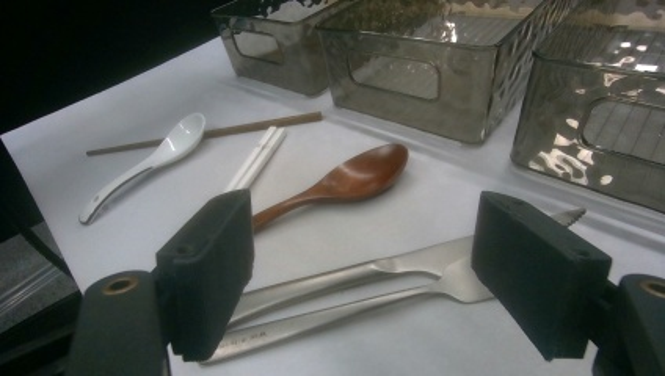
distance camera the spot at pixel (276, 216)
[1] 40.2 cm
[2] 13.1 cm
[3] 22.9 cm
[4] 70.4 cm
3
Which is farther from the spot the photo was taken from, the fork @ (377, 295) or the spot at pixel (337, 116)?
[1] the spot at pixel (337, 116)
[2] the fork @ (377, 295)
1
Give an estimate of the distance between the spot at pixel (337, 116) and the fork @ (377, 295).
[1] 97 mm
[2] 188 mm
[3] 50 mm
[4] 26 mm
2
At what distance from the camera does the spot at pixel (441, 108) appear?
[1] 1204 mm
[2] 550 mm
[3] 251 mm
3
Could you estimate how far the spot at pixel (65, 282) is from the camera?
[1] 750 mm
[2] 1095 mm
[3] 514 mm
2
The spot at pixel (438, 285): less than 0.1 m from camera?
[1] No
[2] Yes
1
